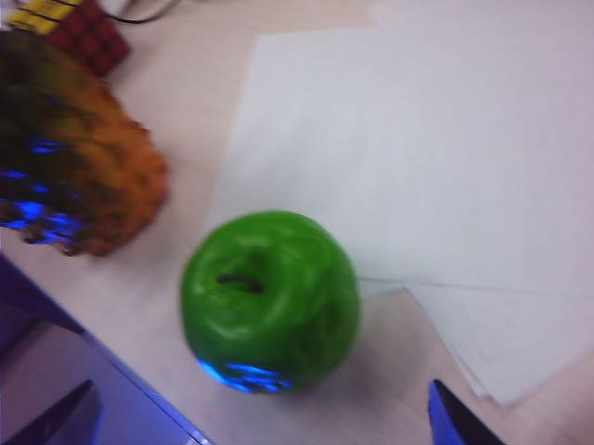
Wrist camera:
| the pineapple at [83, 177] left or right of hand | Left |
| the apple along-axis distance ahead of gripper | 2.5 inches |
| the pineapple offset from fingertips along pointing direction | 5.2 inches |
